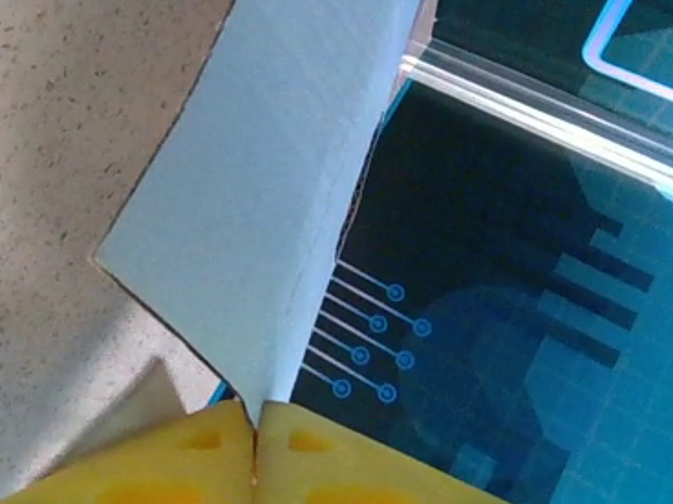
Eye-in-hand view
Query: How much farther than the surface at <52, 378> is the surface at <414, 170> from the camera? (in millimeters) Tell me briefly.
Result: Roughly 472 mm.
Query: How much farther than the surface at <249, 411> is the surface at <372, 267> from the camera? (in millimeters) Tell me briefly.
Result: Roughly 659 mm.
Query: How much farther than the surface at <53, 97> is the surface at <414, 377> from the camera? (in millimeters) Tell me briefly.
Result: Roughly 503 mm.
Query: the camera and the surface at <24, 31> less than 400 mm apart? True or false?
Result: True
